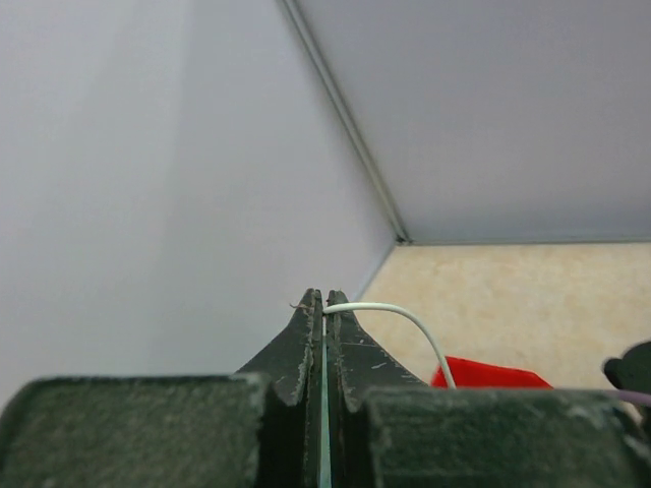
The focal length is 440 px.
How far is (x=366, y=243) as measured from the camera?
1.125 metres

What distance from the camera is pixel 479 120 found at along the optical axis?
88.7cm

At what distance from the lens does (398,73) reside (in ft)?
3.005

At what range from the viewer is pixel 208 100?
0.801m

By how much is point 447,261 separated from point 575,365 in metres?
0.389

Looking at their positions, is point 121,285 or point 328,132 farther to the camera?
point 328,132

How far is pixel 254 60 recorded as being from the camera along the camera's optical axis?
0.881 metres

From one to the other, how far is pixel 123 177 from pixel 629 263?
0.874 meters

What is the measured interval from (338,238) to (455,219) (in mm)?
298

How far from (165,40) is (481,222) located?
773 millimetres

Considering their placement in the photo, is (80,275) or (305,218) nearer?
(80,275)

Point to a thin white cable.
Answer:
[397,308]

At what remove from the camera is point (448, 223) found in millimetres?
1105

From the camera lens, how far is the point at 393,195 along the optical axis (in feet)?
3.772

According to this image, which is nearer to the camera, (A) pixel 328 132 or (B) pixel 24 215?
(B) pixel 24 215

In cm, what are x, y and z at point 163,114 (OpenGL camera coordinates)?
(-27.3, 21.9, -73.7)

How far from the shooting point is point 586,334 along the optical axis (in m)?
0.702

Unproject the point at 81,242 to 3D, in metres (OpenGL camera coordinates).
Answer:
(-0.358, 0.002, -0.643)
